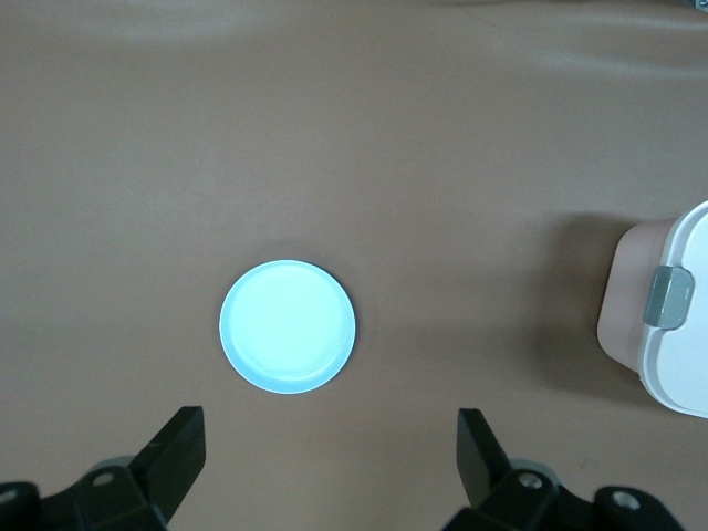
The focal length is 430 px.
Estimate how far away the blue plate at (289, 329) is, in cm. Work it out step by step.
True size ≈ 18.8 cm
Edge pixels: (219, 326), (355, 326)
Size in the image = 355 - 219 = 136 px
Distance from the camera = focal length * true size / size in the image = 430 * 18.8 / 136 = 59.4 cm
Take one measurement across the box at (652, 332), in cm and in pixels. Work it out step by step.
True size ≈ 21.0 cm
Edge pixels: (652, 221), (652, 396)
Size in the image = 396 - 221 = 175 px
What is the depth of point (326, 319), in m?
0.600
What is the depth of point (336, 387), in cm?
61.2
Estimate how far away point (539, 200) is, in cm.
59.1
